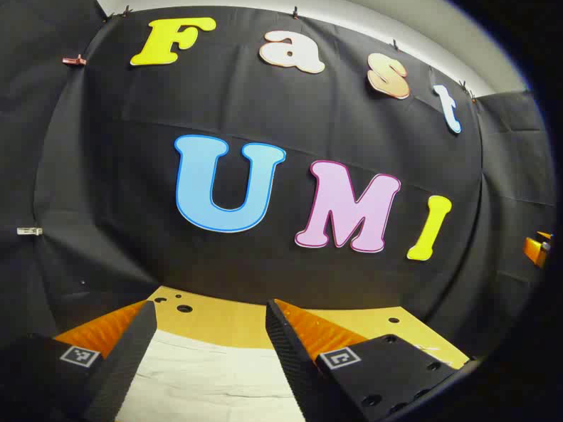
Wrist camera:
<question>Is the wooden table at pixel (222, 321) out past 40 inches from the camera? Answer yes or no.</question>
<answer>No.</answer>
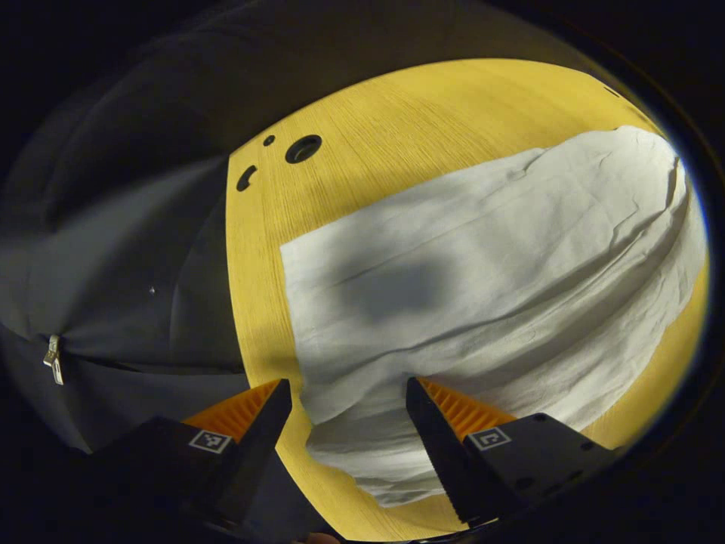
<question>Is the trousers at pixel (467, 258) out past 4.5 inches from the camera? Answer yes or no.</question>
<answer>Yes.</answer>
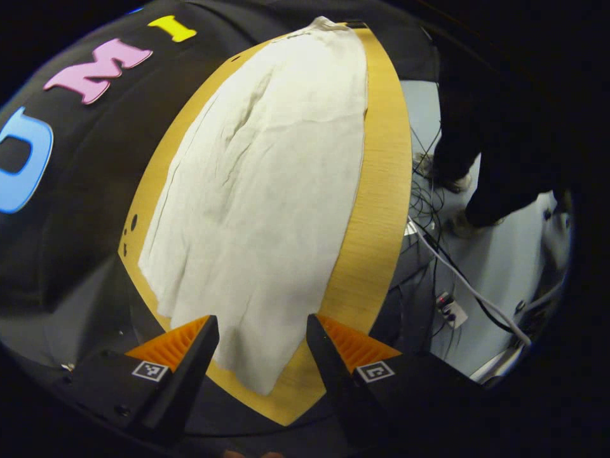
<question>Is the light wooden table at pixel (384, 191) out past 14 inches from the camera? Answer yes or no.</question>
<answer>No.</answer>
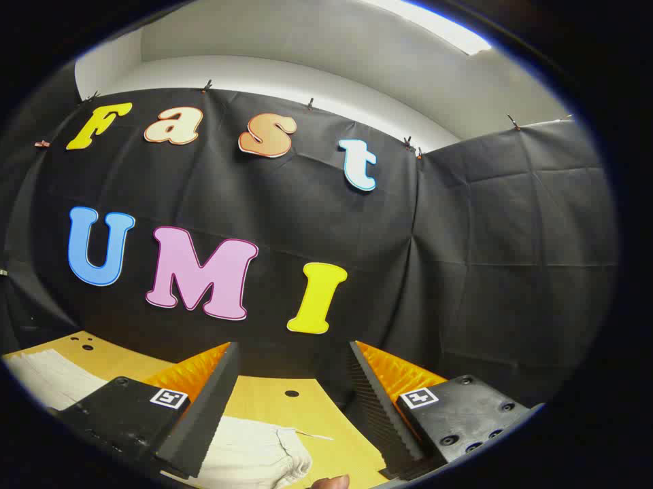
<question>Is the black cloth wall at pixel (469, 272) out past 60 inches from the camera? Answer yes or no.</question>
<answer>No.</answer>
